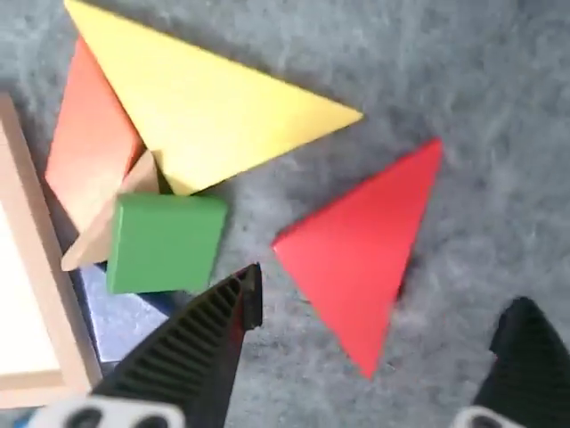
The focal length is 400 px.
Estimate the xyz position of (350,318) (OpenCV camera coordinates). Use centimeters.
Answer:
(2.6, 4.1, 15.2)

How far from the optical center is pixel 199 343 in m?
0.092

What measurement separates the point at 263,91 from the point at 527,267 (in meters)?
0.115

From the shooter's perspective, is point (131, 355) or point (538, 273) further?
point (538, 273)

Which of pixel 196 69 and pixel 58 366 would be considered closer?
pixel 196 69

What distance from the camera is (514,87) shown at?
5.09 inches

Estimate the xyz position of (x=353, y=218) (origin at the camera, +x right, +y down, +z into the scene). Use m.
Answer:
(0.025, 0.003, 0.139)

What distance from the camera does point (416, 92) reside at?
13.1 cm

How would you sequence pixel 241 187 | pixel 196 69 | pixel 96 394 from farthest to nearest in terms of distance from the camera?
pixel 241 187
pixel 196 69
pixel 96 394

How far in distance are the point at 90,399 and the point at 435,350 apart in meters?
0.132

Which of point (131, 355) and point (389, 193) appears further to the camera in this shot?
point (389, 193)

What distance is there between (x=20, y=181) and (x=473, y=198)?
15.4 centimetres

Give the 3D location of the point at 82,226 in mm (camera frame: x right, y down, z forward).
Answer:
(-69, 6, 141)

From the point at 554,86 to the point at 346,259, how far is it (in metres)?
0.087

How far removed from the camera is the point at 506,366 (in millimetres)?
86

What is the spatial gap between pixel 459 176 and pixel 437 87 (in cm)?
3.1

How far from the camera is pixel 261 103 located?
0.125 meters

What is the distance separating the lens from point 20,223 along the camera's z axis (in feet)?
0.466

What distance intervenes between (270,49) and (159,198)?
5.9cm

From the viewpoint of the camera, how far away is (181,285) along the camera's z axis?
0.142 metres

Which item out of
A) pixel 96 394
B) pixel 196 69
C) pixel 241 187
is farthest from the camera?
pixel 241 187

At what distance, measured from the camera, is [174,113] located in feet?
0.418

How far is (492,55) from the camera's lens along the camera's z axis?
12.7 cm
